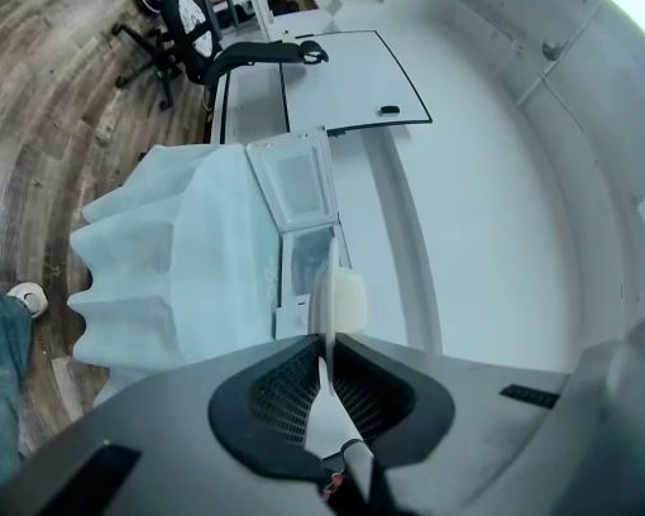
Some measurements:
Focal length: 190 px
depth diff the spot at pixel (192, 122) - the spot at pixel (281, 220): 48.3 centimetres.
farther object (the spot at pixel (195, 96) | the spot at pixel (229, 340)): The spot at pixel (195, 96).
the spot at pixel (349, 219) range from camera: 120.0 centimetres.
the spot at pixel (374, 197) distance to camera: 119.6 centimetres.
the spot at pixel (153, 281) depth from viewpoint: 20.3 centimetres.
